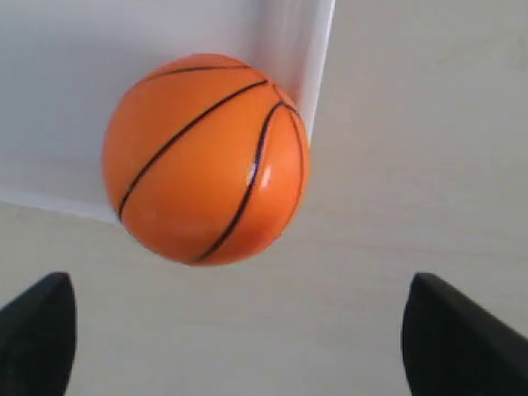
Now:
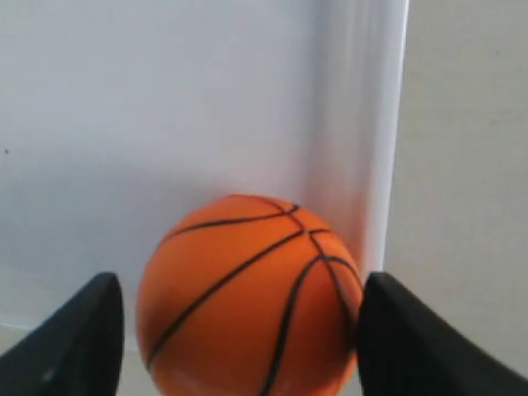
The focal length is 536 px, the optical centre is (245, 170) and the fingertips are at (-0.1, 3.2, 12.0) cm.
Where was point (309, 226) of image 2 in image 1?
[268, 79]
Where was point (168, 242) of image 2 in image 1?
[137, 90]
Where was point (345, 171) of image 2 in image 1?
[288, 42]
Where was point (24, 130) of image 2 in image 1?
out of view
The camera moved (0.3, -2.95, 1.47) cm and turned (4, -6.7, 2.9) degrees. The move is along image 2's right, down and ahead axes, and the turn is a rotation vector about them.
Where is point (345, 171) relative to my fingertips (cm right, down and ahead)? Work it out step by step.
In image 1: (288, 42)
Lens distortion: small
Corrected for the turn = (288, 42) rotated by (-4, 6.7, -2.9) degrees = (345, 76)
Shift in y = 76 - 171 = -95 px
Pixels from centre = 76 - 170 = -94 px
Depth = (focal length · move down - pixels from centre · move ahead) / shift = (536 · (-2.95) - (-94) · 1.47) / (-95) = (-1581.2 - (-138.18)) / (-95) = -1443.02 / (-95) = 15.2 cm
Right of the camera = (x - centre x) · depth / focal length = (345 - 245) · 15.2 / 536 = 2.8 cm
Down from the camera = (y - centre y) · depth / focal length = (171 - 170) · 15.2 / 536 = 0.0 cm
Offset = (right, down, depth) - fingertips = (2.8, 0.0, 15.2) - (-0.1, 3.2, 12.0) = (2.9, -3.2, 3.2) cm
Between the fingers? no
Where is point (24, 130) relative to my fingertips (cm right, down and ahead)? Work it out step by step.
In image 1: out of view, so can't triangulate
Depth ≈ 17.8 cm
Right of the camera = (x - centre x) · depth / focal length = (24 - 245) · 17.8 / 536 = -7.3 cm
Down from the camera = (y - centre y) · depth / focal length = (130 - 170) · 17.8 / 536 = -1.3 cm
Offset = (right, down, depth) - fingertips = (-7.3, -1.3, 17.8) - (-0.1, 3.2, 12.0) = (-7.2, -4.5, 5.8) cm
Between the fingers? no
